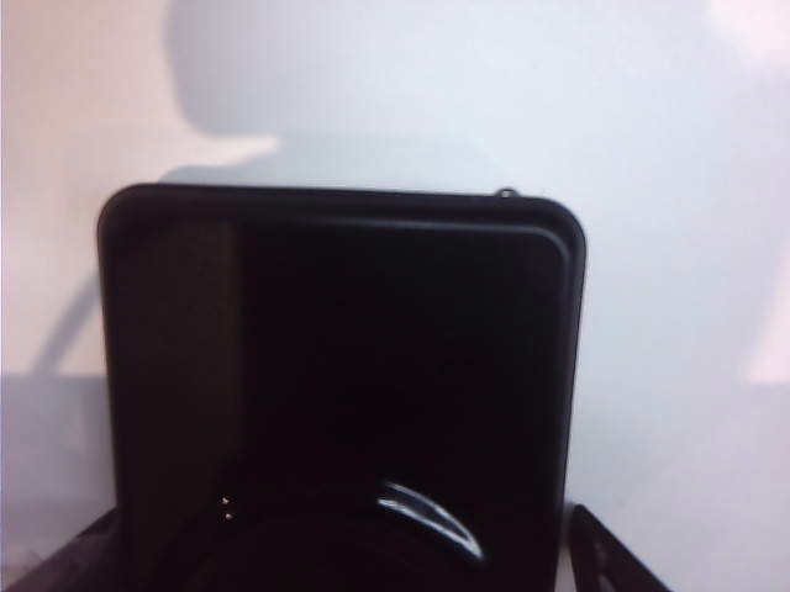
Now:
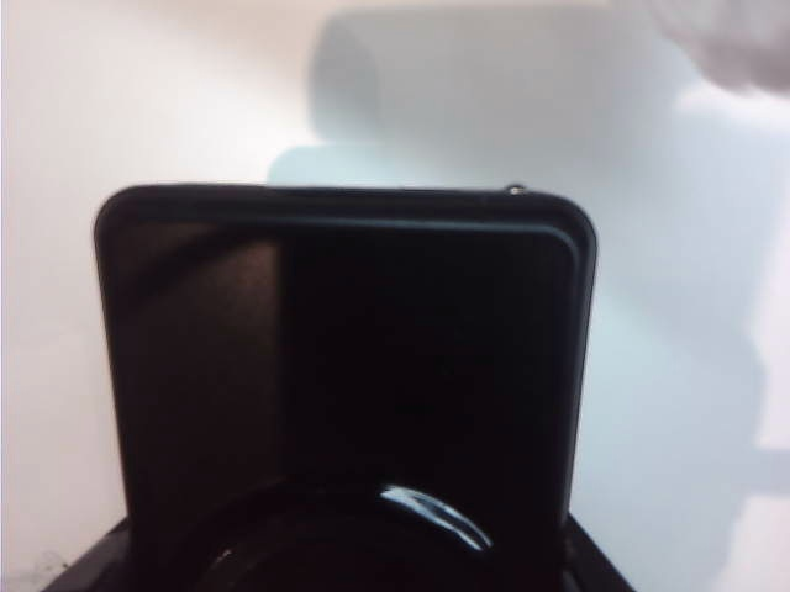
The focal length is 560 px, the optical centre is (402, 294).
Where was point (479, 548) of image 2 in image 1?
moved
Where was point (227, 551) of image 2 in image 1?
moved
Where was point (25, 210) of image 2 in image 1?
out of view
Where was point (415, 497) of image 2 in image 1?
moved
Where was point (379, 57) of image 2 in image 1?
out of view
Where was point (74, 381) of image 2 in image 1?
out of view
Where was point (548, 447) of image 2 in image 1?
on the gripper
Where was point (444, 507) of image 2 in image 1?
moved
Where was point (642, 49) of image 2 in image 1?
out of view
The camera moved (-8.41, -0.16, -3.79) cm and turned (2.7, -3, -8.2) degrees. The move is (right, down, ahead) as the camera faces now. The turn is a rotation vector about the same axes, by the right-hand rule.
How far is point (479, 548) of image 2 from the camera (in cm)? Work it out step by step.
Match in image 1: it moved, so can't triangulate
Depth by eye ≈ 8.1 cm
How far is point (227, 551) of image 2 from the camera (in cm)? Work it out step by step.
Match in image 1: it moved, so can't triangulate
Depth by eye ≈ 8.2 cm
